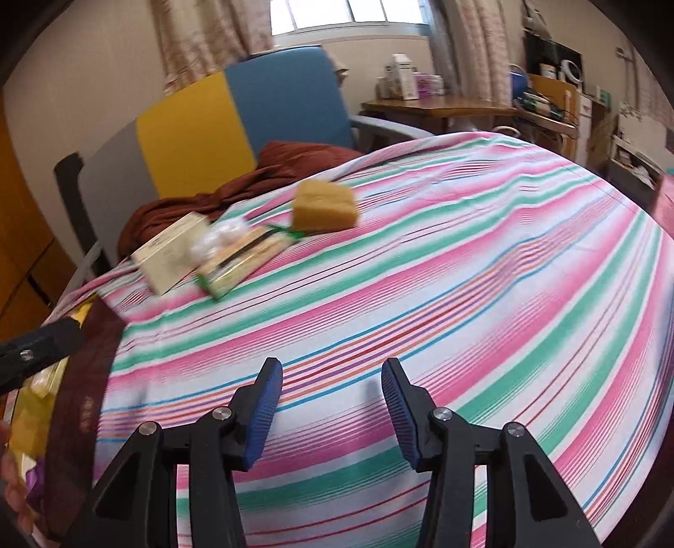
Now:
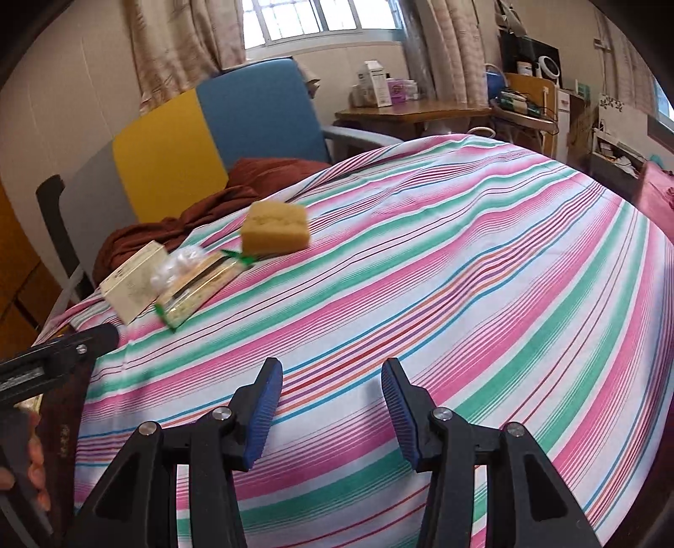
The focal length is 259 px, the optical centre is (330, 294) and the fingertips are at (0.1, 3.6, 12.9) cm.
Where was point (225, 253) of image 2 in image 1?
[270, 227]
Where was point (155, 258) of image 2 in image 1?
[195, 228]
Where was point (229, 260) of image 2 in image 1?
[276, 234]
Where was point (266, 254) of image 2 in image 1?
[313, 230]
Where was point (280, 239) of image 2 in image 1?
[330, 216]
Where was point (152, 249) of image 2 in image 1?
[193, 220]
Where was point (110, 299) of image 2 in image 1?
[145, 268]
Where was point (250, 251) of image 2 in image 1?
[298, 226]
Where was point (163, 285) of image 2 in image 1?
[203, 256]
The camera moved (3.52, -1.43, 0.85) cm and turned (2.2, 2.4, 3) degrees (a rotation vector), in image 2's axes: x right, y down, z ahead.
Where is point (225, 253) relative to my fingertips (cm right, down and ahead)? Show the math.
In image 1: (270, 227)
Lens distortion: too large to triangulate
Depth by eye: about 26.5 cm
Right of the camera: about -11.5 cm
Down from the camera: about -4.4 cm
From the fingertips = (right, down, depth) - fingertips = (-11.5, -4.4, 26.5) - (0.1, 3.6, 12.9) = (-11.6, -8.0, 13.6) cm
Between the fingers? no
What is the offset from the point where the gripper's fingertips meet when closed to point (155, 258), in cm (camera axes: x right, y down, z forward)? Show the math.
In image 1: (195, 228)
Lens distortion: too large to triangulate
Depth by eye: about 25.0 cm
Right of the camera: about -20.5 cm
Down from the camera: about -4.2 cm
From the fingertips = (right, down, depth) - fingertips = (-20.5, -4.2, 25.0) - (0.1, 3.6, 12.9) = (-20.6, -7.8, 12.1) cm
Between the fingers? no
